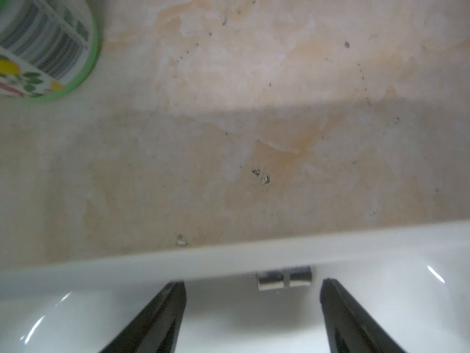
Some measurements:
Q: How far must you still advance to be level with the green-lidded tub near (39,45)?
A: Roughly 3.1 centimetres.
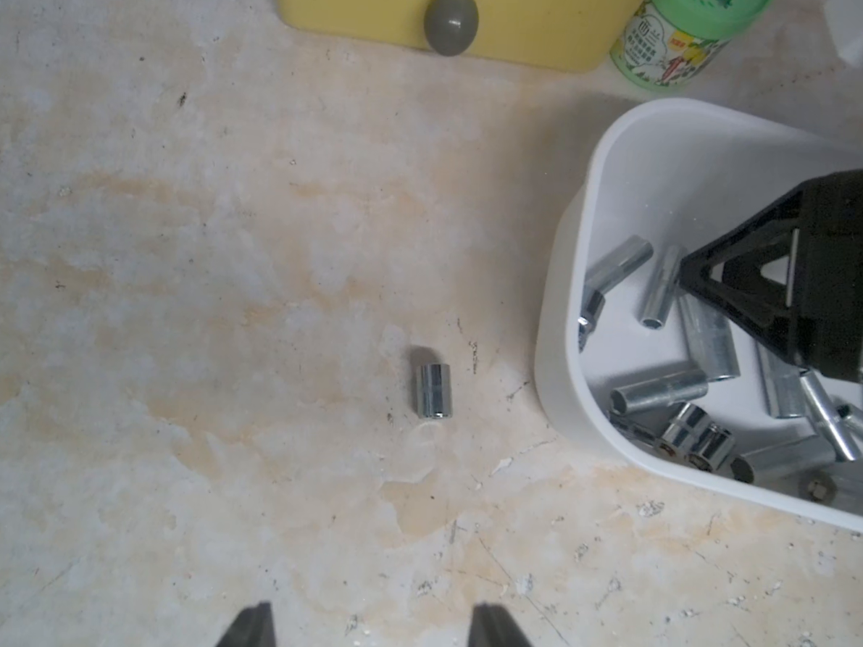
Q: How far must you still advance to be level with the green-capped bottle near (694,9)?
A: Roughly 24.2 centimetres.
